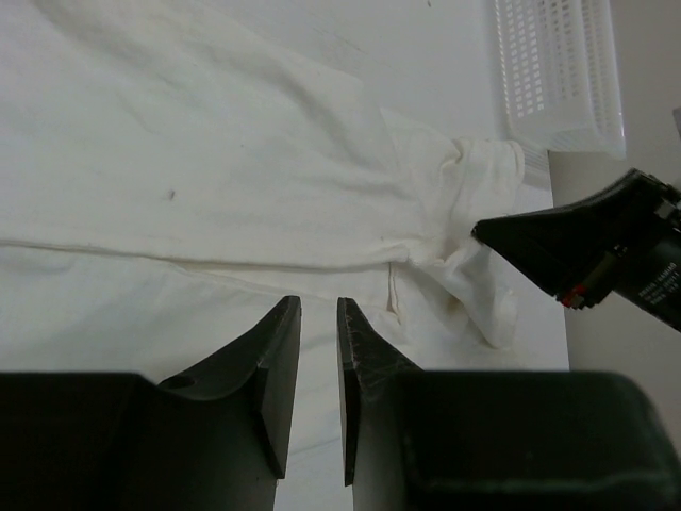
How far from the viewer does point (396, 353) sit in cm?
9.2

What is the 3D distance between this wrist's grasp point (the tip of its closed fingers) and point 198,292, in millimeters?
84

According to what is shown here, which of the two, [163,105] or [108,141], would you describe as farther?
[163,105]

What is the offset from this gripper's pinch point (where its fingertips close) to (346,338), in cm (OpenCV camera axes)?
(0.9, 0.2, -4.8)

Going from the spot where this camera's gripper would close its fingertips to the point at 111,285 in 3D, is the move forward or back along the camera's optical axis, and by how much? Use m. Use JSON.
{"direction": "forward", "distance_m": 0.028}

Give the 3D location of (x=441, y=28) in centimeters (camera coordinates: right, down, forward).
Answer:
(11.6, -24.6, 44.1)

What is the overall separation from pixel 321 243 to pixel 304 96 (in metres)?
0.099

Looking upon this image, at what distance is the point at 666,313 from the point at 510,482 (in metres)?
0.341

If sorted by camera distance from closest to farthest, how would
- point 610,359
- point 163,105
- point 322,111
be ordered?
1. point 163,105
2. point 322,111
3. point 610,359

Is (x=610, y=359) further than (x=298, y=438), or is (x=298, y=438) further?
(x=610, y=359)

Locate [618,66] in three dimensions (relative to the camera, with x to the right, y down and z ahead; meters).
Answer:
(0.453, -0.305, 0.654)

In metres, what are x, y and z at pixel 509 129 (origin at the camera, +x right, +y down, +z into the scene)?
(0.241, -0.177, 0.566)

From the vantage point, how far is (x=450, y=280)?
1.262 feet

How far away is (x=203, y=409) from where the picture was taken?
0.044 meters

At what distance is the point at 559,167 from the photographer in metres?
0.713

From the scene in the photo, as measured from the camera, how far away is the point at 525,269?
32.8 centimetres

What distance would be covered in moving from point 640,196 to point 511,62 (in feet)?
1.165

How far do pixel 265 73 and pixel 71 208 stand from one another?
141mm

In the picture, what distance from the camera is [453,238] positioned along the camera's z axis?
0.410 meters

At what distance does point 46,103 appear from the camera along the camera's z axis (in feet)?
0.543

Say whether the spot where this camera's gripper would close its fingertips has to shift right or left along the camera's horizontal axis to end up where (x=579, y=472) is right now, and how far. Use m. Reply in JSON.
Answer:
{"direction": "right", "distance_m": 0.023}

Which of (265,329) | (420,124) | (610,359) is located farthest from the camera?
(610,359)

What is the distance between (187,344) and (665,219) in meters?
0.299

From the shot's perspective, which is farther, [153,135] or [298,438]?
[298,438]

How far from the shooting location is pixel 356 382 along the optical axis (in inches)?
2.98

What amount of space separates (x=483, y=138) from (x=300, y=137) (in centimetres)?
31.0

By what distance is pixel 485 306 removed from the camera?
436mm
